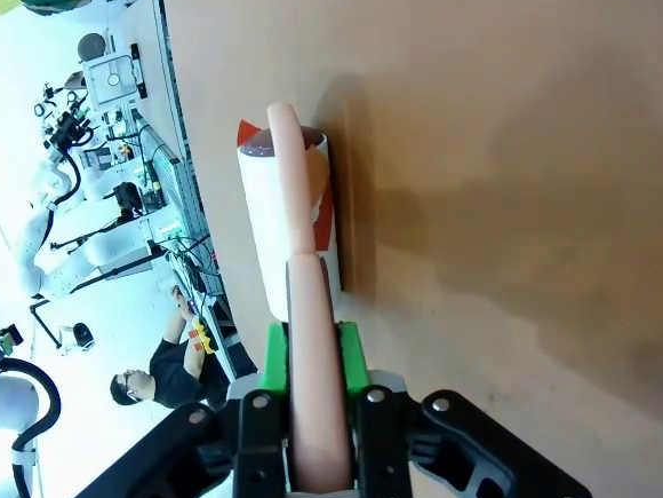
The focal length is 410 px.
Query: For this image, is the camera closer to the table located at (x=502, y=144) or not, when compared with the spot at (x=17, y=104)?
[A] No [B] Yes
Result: [B] Yes
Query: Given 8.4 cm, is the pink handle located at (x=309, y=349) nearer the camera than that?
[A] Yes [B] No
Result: [B] No
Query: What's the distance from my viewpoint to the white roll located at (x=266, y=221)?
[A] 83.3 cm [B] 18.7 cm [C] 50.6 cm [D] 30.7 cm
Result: [B] 18.7 cm
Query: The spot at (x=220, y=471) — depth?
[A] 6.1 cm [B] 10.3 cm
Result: [B] 10.3 cm
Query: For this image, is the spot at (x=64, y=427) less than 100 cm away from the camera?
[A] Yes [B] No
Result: [B] No
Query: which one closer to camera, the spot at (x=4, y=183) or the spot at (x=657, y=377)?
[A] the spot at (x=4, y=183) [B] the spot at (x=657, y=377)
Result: [B] the spot at (x=657, y=377)
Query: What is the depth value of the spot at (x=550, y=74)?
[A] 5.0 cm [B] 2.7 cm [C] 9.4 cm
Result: [C] 9.4 cm
